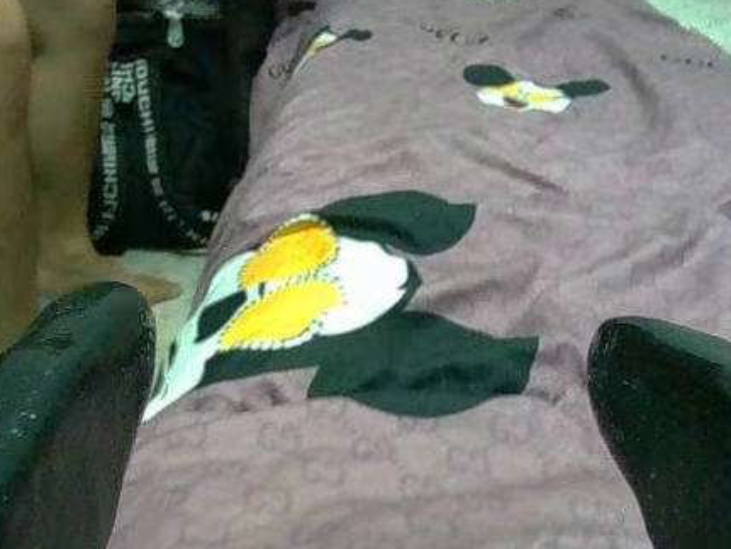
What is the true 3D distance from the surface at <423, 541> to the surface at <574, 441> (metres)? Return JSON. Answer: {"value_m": 0.088}
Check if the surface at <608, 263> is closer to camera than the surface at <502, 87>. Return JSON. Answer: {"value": true}
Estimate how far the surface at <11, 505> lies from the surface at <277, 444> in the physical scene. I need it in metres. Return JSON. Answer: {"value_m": 0.204}
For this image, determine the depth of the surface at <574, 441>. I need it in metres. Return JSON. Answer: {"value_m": 0.265}
